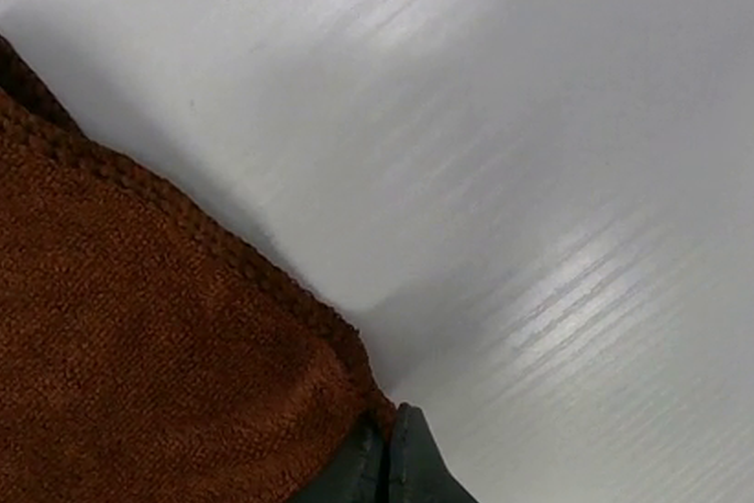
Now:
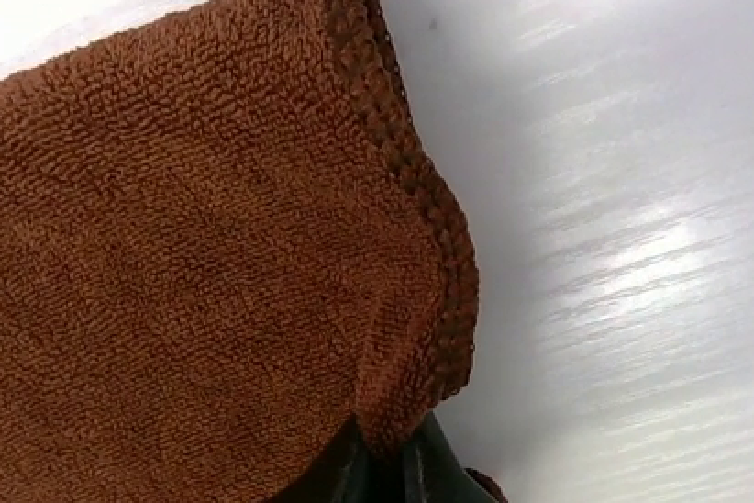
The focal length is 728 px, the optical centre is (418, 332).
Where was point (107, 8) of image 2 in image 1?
out of view
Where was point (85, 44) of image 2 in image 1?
out of view
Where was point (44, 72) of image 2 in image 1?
out of view
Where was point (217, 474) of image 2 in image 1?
out of view
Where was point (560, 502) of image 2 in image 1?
out of view
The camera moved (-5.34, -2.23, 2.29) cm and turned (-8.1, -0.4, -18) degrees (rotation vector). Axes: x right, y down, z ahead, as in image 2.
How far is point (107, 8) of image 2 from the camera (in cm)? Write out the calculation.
Match in image 1: out of view, so can't triangulate
Estimated depth ≈ 11.6 cm
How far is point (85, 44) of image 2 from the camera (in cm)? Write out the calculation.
Match in image 1: out of view, so can't triangulate
Estimated depth ≈ 11.7 cm
